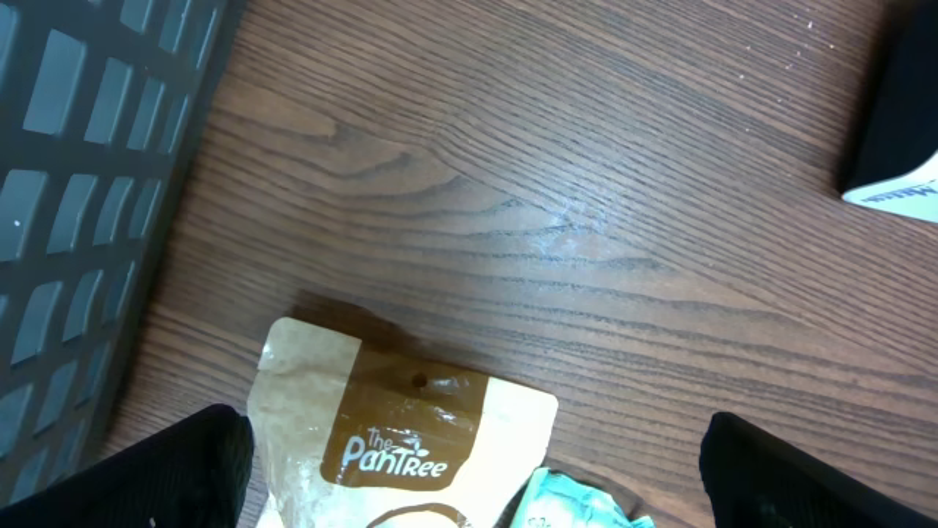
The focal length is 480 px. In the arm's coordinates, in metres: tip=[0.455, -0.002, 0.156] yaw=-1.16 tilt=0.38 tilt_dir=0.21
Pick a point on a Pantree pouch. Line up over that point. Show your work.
Pantree pouch: pixel (402, 439)
Where the gripper would land: (445, 303)
Gap right in the image ≈ -0.021 m
Gap up in the image ≈ -0.061 m
Image right, in the arm's axes = (cos(yaw), sin(yaw)) = (cos(-1.16), sin(-1.16)) = (0.399, -0.917)
Image up, in the arm's axes = (-sin(yaw), cos(yaw)) = (0.917, 0.399)
Move = gap right * image right + gap up * image up = -0.021 * (0.399, -0.917) + (-0.061) * (0.917, 0.399) = (-0.064, -0.005) m
Target = tip + move = (0.455, -0.002) + (-0.064, -0.005) = (0.391, -0.007) m
Length of the move = sqrt((-0.064)^2 + (-0.005)^2) = 0.064 m
Lined up before moving (within 0.02 m)? 0.064 >= 0.02, so no
